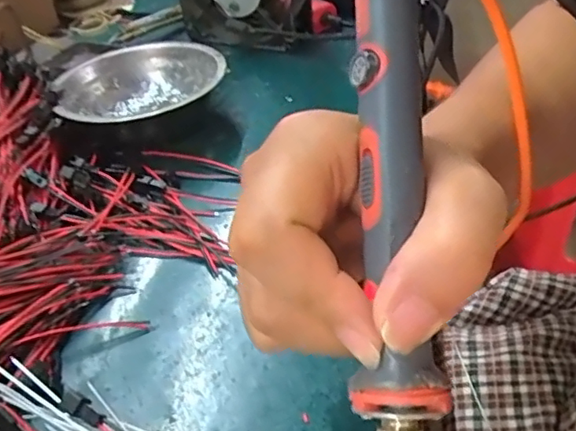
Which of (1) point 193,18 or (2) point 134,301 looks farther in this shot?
(1) point 193,18

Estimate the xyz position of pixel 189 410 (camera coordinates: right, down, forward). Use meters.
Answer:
(-0.043, 0.086, 0.261)

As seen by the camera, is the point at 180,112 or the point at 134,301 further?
the point at 180,112

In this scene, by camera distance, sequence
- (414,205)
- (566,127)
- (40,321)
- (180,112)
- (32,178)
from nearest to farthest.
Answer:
(414,205), (40,321), (566,127), (32,178), (180,112)

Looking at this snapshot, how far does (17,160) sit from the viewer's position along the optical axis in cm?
36.5

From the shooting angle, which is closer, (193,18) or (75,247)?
(75,247)

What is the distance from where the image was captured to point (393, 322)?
0.15 metres

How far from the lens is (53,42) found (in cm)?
56.1

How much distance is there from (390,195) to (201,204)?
22.6 cm

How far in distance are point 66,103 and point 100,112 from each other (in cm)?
4.1

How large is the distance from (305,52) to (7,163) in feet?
0.89

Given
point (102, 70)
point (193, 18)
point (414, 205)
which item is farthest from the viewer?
point (193, 18)

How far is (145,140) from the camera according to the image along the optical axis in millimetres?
413

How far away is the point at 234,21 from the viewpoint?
0.54 meters

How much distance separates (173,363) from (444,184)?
17.1cm

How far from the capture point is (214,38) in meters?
0.57

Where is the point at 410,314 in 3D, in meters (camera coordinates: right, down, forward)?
(0.031, 0.025, 0.149)

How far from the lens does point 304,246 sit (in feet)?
0.50

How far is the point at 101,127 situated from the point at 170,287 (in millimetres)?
137

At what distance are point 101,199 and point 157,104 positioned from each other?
0.13 meters

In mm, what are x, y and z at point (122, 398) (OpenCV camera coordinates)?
(-75, 83, 268)

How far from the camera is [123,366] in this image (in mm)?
284

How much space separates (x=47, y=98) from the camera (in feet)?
1.34
